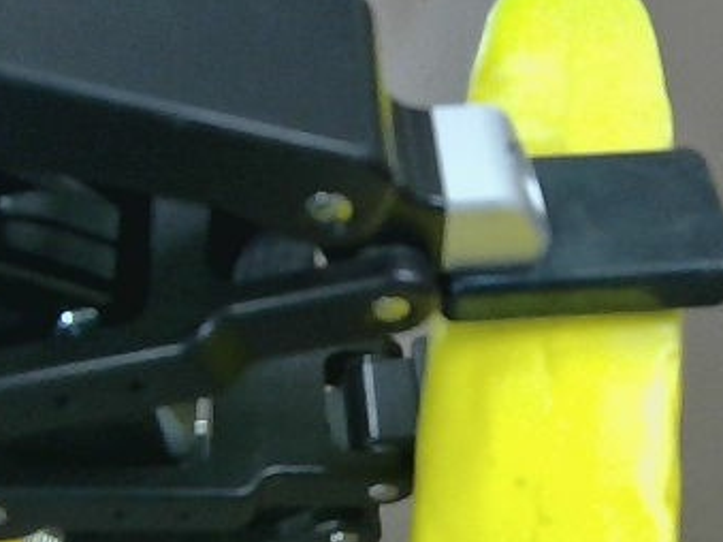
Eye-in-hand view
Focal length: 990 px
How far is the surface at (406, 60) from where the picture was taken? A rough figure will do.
60 cm
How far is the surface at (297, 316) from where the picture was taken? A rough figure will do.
13 cm
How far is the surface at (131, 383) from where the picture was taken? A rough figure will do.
14 cm
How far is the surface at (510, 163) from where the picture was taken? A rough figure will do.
13 cm
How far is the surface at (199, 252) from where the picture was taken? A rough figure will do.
14 cm
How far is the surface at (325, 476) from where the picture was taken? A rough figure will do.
17 cm
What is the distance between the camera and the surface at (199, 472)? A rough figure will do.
17 cm
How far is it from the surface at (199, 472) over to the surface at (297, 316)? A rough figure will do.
5 cm
